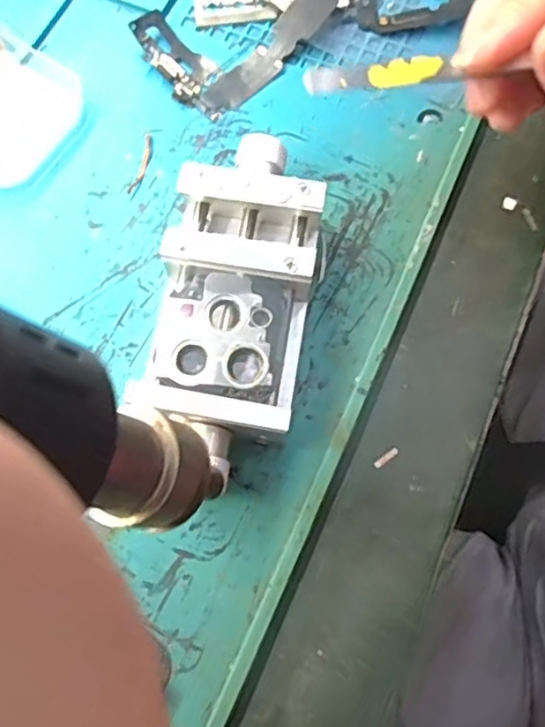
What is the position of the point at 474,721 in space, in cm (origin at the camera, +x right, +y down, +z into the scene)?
(11.6, 20.7, 40.1)

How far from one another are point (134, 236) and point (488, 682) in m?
0.339

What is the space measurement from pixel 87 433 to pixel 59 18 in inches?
10.84

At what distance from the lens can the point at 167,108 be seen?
11.17 inches

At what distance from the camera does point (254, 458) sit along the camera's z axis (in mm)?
242

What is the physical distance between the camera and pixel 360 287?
0.262 m

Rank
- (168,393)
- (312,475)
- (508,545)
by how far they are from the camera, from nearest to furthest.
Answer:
(168,393) < (312,475) < (508,545)

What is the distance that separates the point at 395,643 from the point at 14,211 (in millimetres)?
222

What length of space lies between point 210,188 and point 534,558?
0.351 meters

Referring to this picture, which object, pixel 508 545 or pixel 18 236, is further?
pixel 508 545

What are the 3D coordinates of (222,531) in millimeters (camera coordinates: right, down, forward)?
(-19, 60, 235)

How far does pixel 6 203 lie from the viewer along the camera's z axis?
264mm

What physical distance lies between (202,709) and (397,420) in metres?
0.120

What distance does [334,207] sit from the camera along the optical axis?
0.891 ft

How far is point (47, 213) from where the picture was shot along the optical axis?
0.266 metres

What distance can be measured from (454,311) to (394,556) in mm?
99

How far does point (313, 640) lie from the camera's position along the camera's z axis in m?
0.227

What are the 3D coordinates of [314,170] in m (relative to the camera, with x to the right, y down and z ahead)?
(0.018, -0.085, 0.277)

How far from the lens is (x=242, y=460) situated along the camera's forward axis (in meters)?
0.242

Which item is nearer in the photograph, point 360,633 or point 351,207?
point 360,633

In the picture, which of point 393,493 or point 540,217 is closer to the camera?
point 393,493

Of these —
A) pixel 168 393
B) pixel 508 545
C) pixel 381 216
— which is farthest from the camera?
pixel 508 545

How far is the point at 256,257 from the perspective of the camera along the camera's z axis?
232mm
